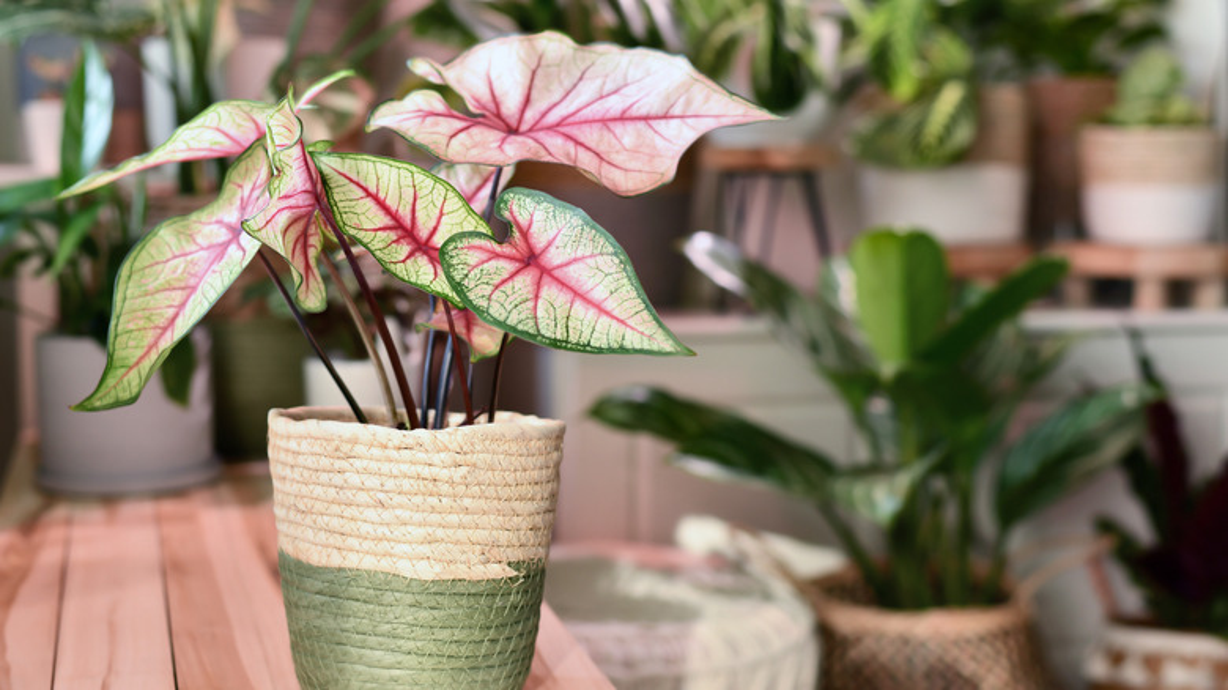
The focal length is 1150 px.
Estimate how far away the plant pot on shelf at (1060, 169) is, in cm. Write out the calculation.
Opposite edges: (1070, 75), (1070, 236)
True size ≈ 29.8 cm
Size in pixels = 236 − 75 = 161 px
Depth = focal length × true size ÷ size in pixels = 1150 × 29.8 ÷ 161 = 212.9 cm
